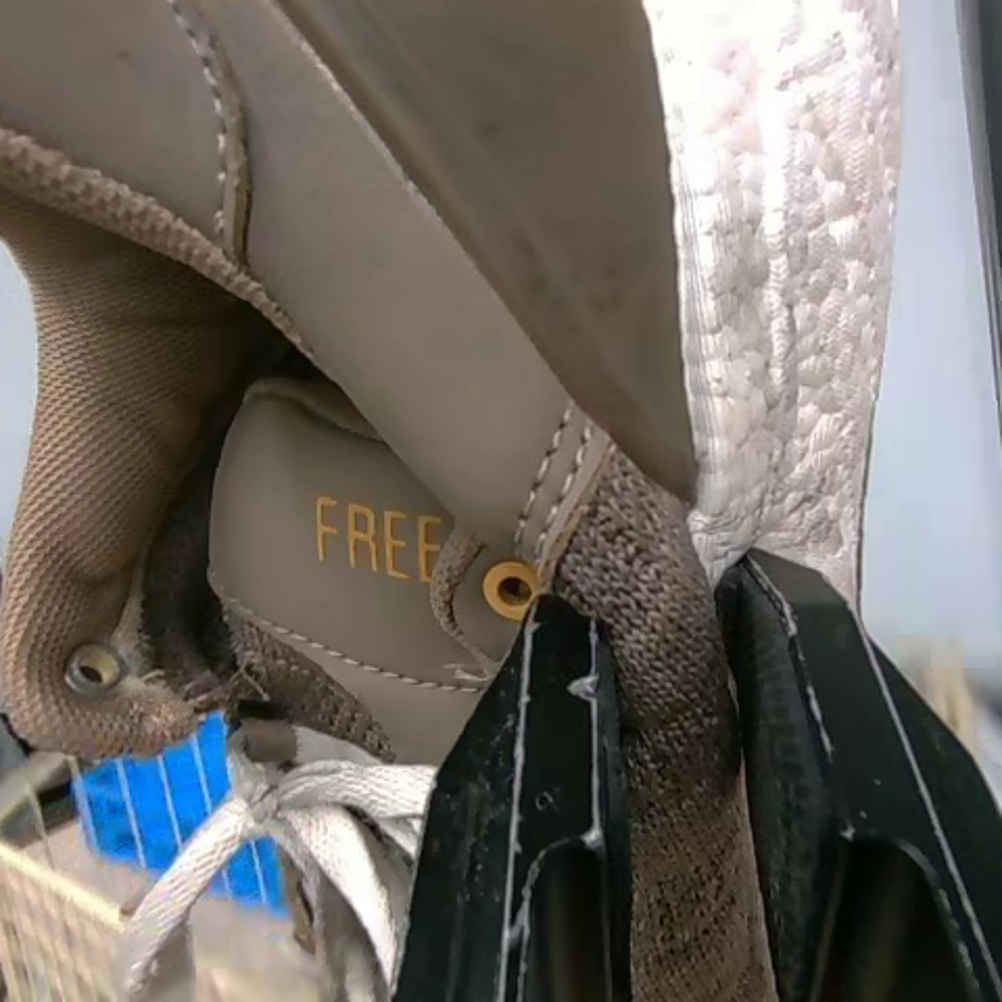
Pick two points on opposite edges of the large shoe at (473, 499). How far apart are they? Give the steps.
Physical size ≈ 11.4 cm
Edge pixels: (21, 499), (859, 499)
Size in the image = 859 − 21 = 838 px
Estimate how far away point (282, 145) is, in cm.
7.1
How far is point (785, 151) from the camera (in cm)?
8.9
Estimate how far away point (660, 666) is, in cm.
8.2
